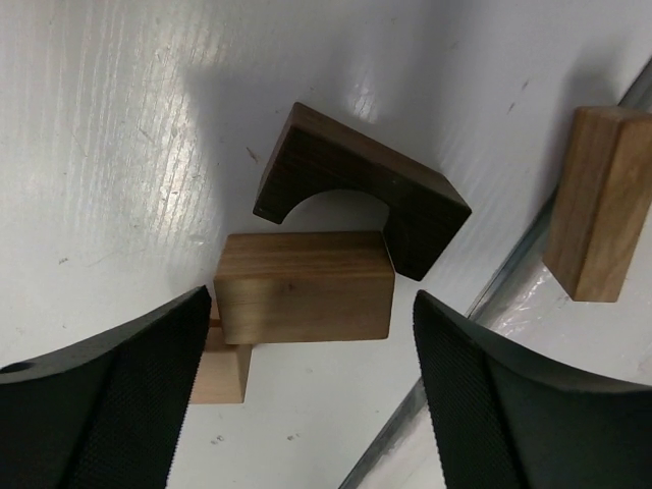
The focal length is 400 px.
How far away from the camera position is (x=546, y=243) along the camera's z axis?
0.152 metres

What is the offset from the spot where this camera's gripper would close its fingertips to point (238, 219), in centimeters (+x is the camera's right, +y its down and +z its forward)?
(-2.6, -2.8, 0.1)

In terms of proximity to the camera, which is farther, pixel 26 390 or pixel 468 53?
pixel 468 53

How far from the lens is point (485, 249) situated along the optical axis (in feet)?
0.528

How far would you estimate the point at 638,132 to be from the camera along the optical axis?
0.109 m

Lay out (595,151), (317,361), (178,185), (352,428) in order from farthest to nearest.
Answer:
1. (352,428)
2. (317,361)
3. (178,185)
4. (595,151)

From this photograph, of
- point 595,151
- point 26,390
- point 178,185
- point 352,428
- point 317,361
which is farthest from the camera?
point 352,428

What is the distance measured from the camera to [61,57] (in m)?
0.120

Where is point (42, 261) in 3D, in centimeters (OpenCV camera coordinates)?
(-11.2, 0.6, 15.7)

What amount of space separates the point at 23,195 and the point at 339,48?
0.401 feet

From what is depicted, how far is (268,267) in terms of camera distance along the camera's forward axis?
13.4cm

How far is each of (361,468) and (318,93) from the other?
21.7cm

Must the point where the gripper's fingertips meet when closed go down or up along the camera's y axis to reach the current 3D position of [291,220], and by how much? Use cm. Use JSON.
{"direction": "up", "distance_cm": 2.8}

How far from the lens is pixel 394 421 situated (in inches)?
8.60

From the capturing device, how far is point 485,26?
119mm

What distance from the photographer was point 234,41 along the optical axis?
0.119 meters

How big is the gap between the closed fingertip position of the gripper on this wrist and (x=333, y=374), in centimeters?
6.6

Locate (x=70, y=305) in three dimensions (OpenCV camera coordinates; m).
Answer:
(-0.108, 0.025, 0.169)

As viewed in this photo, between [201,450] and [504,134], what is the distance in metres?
0.222

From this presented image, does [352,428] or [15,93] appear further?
[352,428]

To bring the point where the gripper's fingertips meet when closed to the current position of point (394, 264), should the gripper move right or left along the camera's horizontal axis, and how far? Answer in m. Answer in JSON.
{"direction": "right", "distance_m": 0.029}

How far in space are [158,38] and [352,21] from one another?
58 millimetres

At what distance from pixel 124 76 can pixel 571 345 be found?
211mm

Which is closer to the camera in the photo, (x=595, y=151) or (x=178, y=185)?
(x=595, y=151)

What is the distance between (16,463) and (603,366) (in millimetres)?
227

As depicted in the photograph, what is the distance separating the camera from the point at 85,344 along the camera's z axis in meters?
0.091

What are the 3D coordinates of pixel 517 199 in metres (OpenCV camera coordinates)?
(0.073, -0.018, 0.150)
